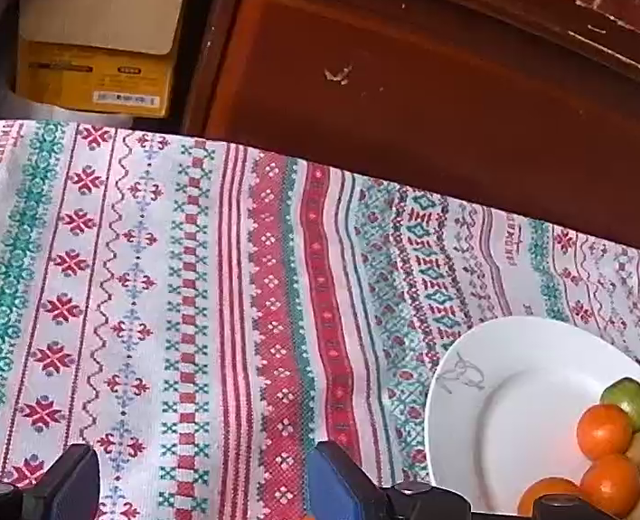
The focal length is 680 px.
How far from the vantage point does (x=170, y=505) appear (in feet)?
0.749

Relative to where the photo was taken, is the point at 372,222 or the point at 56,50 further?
the point at 56,50

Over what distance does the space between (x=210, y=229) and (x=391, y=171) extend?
0.133 metres

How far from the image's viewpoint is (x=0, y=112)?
1.647 ft

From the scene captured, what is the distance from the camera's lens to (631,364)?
0.377m

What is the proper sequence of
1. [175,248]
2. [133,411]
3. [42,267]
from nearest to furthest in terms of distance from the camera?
[133,411], [42,267], [175,248]

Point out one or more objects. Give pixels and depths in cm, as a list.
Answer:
- desk (116, 305): 29.4 cm

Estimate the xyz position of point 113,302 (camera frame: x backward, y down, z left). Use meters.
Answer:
(-0.295, 0.019, 0.093)

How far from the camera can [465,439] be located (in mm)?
297

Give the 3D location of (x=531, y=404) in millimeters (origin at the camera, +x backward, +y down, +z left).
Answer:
(-333, 73, -112)

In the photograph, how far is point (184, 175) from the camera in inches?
14.06

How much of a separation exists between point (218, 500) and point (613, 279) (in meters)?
0.336

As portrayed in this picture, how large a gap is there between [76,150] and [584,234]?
0.343 meters

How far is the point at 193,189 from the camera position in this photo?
0.357 m

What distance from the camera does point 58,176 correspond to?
334mm

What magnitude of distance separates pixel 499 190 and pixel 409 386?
0.590ft

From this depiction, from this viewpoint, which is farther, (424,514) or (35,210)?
(35,210)

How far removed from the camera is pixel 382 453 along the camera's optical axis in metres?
0.284
